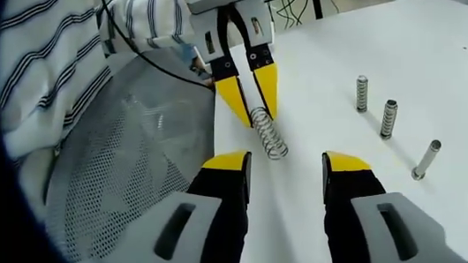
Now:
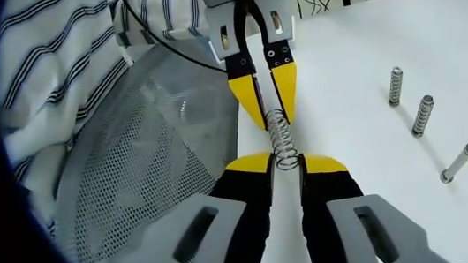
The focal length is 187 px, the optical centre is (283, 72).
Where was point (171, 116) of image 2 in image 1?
[150, 126]
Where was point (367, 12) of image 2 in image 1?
[340, 24]
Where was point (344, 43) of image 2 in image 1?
[315, 55]
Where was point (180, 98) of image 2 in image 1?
[158, 111]
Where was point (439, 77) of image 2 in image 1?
[407, 83]
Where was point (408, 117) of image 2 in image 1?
[375, 122]
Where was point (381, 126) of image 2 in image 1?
[350, 131]
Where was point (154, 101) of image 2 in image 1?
[134, 112]
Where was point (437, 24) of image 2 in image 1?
[407, 33]
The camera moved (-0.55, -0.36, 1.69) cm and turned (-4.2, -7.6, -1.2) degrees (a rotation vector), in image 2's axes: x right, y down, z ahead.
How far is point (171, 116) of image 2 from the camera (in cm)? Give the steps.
Same point in image 1: (150, 126)
Lens distortion: too large to triangulate
Depth by eye ≈ 24.3 cm
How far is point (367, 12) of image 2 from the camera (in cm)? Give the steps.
Same point in image 1: (340, 24)
Lens distortion: too large to triangulate
Depth by eye ≈ 53.4 cm
